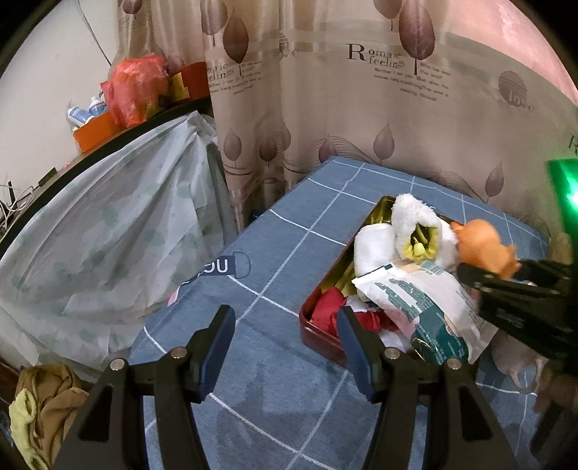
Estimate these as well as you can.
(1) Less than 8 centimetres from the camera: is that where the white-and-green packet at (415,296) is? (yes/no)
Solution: no
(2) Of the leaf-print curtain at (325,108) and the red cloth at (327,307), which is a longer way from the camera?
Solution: The leaf-print curtain sits farther back.
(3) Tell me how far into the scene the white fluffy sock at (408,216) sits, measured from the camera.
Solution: About 19.3 centimetres.
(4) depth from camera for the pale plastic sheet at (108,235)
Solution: 44.8 centimetres from the camera.
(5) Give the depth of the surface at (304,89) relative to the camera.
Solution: About 40.6 centimetres.
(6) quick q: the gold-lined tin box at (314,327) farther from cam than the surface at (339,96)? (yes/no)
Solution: no
